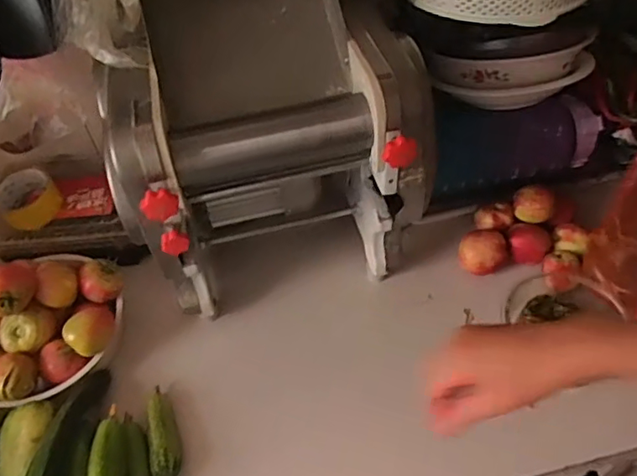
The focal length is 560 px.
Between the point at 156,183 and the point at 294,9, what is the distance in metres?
0.266

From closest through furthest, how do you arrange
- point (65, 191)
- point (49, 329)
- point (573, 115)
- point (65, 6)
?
1. point (65, 6)
2. point (49, 329)
3. point (573, 115)
4. point (65, 191)

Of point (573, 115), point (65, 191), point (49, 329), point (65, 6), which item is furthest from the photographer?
point (65, 191)

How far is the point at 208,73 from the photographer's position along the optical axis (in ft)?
2.112

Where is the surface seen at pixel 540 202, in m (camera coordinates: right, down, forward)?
(0.296, -0.048, 0.755)

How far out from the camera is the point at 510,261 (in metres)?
0.778

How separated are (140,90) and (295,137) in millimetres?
170

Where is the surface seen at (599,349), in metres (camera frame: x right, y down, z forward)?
(0.194, 0.076, 0.394)

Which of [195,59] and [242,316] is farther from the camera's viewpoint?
[242,316]

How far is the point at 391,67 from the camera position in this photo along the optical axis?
552 mm

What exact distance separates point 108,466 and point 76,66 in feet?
1.491

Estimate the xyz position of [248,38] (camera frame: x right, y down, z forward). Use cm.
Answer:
(-8.1, -23.0, 63.2)

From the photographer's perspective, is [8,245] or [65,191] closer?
[8,245]

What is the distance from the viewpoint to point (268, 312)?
0.794 meters

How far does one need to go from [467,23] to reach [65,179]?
2.141ft

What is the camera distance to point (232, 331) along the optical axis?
30.77 inches

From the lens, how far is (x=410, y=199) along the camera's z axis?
0.645 m

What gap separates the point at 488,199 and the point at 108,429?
1.922ft

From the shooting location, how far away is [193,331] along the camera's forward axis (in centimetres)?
75.6

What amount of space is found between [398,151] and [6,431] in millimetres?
523

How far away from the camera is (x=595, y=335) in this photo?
0.400 metres

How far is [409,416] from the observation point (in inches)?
33.74

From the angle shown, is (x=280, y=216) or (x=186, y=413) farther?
(x=280, y=216)
